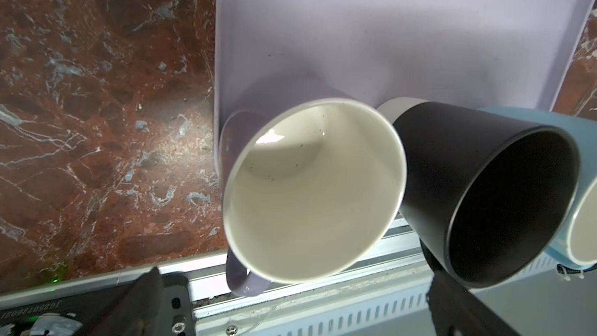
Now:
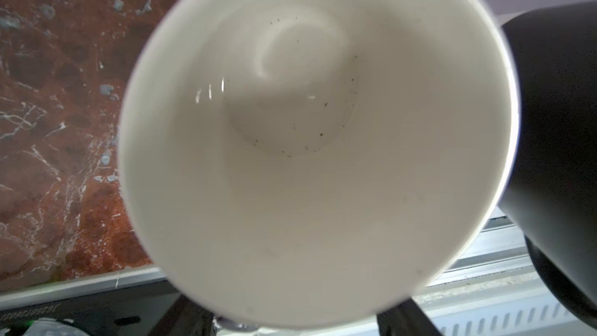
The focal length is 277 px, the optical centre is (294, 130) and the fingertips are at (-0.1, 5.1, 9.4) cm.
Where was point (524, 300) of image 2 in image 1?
[423, 285]
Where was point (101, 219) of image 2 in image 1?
[114, 225]
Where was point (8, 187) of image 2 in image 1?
[36, 198]
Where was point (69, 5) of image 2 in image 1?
[124, 62]
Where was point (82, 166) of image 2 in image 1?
[107, 181]
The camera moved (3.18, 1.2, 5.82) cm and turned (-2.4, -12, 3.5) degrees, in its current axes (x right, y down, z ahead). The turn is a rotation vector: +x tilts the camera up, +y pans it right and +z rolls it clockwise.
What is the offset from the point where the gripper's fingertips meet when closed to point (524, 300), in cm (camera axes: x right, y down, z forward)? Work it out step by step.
Same point in image 1: (423, 285)
Lens distortion: small, but non-square pixels can throw off triangulation
Depth by eye ~ 22.1 cm
Right of the camera ~ 18.4 cm
Down from the camera ~ 12.7 cm
Offset = (right, down, depth) - fingertips = (18.4, 12.7, 22.1) - (-0.1, 5.1, 9.4) = (18.5, 7.6, 12.7) cm
Between the fingers? no
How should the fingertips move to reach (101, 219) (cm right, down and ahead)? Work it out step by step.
Same point in image 1: (114, 225)
Lens distortion: small
With the camera's turn undone = (114, 225) rotated by (2.4, 12, -3.5) degrees = (194, 211)
Shift in x = 194 - 101 = 93 px
Pixels from centre = 194 - 294 = -100 px
Depth = (focal length * move right - pixels from centre * move ahead) / shift = (277 * 3.18 - (-100) * 5.82) / 93 = (880.86 - (-582)) / 93 = 1462.86 / 93 = 15.7 cm
Right of the camera ~ -11.0 cm
Down from the camera ~ 4.7 cm
Offset = (right, down, depth) - fingertips = (-11.0, 4.7, 15.7) - (-0.1, 5.1, 9.4) = (-10.9, -0.4, 6.3) cm
Between the fingers? no
